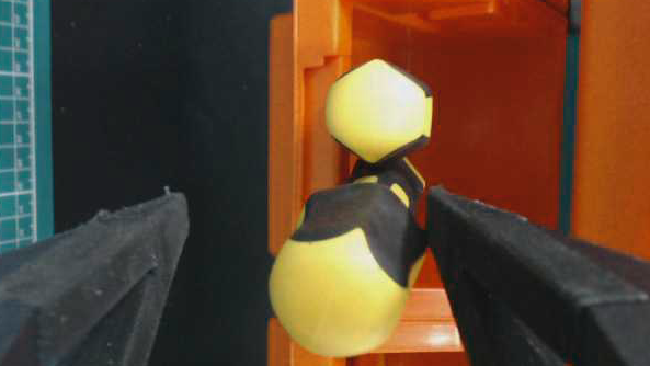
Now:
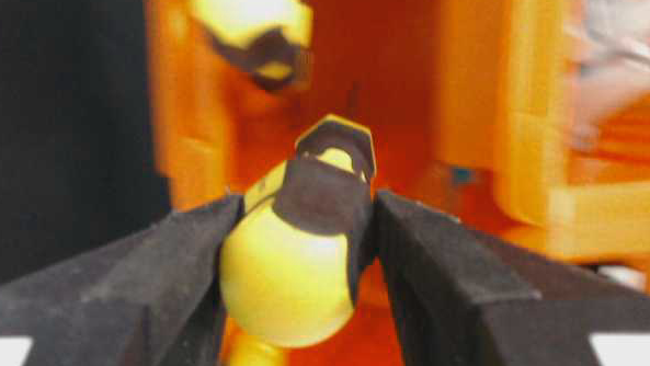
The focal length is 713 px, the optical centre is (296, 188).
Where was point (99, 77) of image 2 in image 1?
[189, 149]
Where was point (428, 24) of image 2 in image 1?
[531, 117]
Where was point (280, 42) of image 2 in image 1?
moved
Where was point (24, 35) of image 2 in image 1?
[125, 104]
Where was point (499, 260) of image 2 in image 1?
on the gripper
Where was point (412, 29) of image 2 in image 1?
[514, 120]
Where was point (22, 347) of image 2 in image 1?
out of view
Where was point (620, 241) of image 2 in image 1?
out of view
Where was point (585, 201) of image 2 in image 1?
out of view
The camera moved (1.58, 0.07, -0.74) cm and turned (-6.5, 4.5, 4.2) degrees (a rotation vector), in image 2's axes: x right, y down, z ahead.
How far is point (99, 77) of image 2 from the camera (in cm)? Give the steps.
Same point in image 1: (189, 149)
Lens distortion: small
Corrected for the turn = (189, 149) rotated by (6.5, -4.5, -4.2) degrees = (124, 76)
Parallax in x = 124 − 99 = 25 px
Pixels from centre = 124 − 296 = -172 px
Depth = (focal length × move right − pixels from centre × move ahead) ÷ parallax = (713 × 1.58 − (-172) × (-0.74)) ÷ 25 = (1126.54 − 127.28) ÷ 25 = 999.26 ÷ 25 = 40.0 cm
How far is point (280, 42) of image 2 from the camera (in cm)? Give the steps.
Same point in image 1: it moved, so can't triangulate
Depth ≈ 18.6 cm
